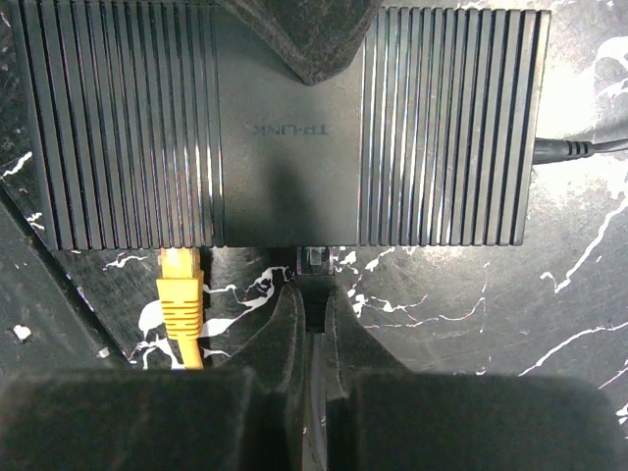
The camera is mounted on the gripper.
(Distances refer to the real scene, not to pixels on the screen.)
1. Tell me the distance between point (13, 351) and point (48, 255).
42 mm
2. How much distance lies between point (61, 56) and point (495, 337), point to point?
170 mm
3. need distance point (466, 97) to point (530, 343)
105 mm
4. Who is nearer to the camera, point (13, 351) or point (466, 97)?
point (466, 97)
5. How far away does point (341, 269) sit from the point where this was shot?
155 mm
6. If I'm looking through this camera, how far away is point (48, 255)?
152 mm
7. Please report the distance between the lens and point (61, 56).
111 mm
